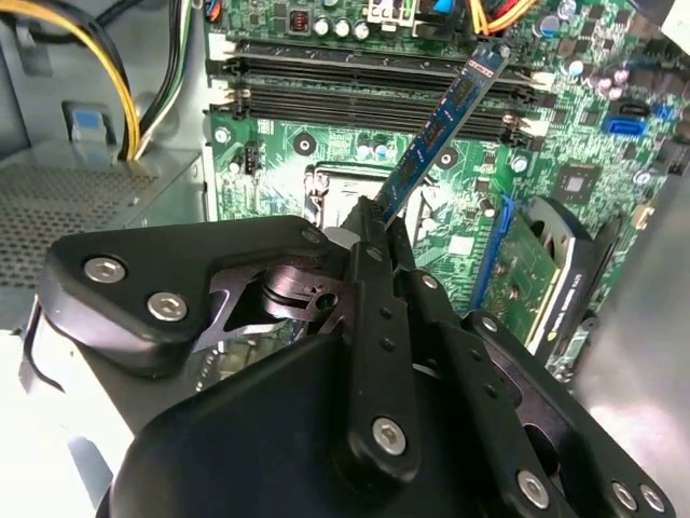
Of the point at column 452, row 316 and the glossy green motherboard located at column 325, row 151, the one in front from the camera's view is the point at column 452, row 316.
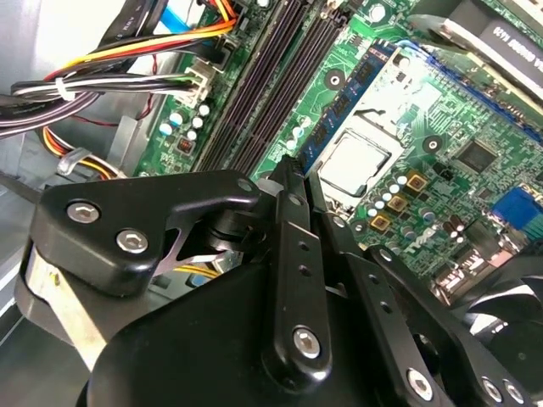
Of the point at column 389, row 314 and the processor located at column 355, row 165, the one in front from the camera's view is the point at column 389, row 314.
